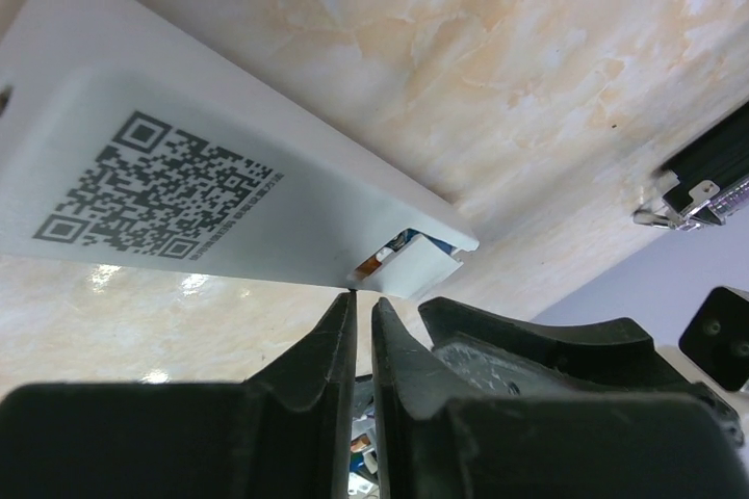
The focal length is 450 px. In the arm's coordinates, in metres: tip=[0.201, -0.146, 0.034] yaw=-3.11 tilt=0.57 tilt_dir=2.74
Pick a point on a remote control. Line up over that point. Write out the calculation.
Remote control: pixel (226, 177)
Spot straight below the gripper: (325, 250)
Error right in the image ≈ -0.022 m
Error up in the image ≈ 0.084 m
Image right, in the arm's axes = (cos(yaw), sin(yaw)) = (cos(-3.11), sin(-3.11)) = (-1.000, -0.032)
Image up, in the arm's axes = (-sin(yaw), cos(yaw)) = (0.032, -1.000)
Move = error right × image right + error up × image up = -0.022 × (-1.000, -0.032) + 0.084 × (0.032, -1.000) = (0.025, -0.083) m
Goal = tip + move = (0.201, -0.146) + (0.025, -0.083) = (0.226, -0.229) m
Length of the move = √(0.025² + (-0.083)²) = 0.087 m
Lined up before the move (within 0.02 m)? 0.087 ≥ 0.02, so no
